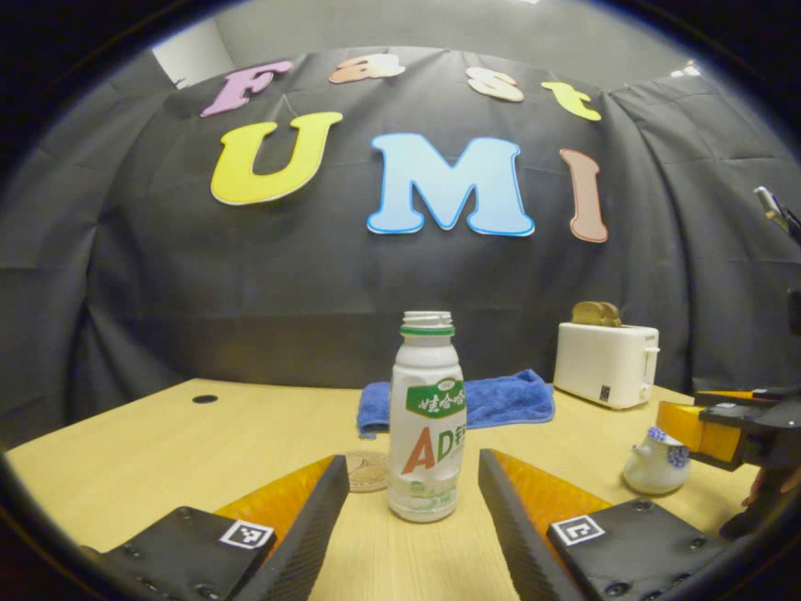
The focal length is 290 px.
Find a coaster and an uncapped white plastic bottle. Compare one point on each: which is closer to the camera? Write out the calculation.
Coaster: pixel (367, 471), depth ≈ 28.9 cm
Uncapped white plastic bottle: pixel (426, 419), depth ≈ 18.7 cm
Comparison: 18.7 < 28.9
Closer: uncapped white plastic bottle
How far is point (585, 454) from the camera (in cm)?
29.2
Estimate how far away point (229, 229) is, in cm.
54.7
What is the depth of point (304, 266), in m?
0.568
